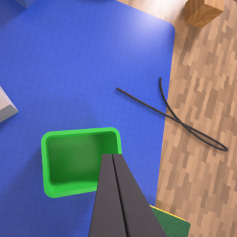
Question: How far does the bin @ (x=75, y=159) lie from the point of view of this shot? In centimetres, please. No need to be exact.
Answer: 25 cm

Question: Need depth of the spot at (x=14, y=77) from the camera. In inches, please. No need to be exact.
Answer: 9 in

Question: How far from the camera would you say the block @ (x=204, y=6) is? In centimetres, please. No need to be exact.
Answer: 36 cm

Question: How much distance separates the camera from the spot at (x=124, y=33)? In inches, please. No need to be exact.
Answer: 13 in

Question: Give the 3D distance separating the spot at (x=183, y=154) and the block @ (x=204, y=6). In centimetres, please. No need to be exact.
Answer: 31 cm

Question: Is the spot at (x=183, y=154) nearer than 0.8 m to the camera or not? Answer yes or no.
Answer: yes

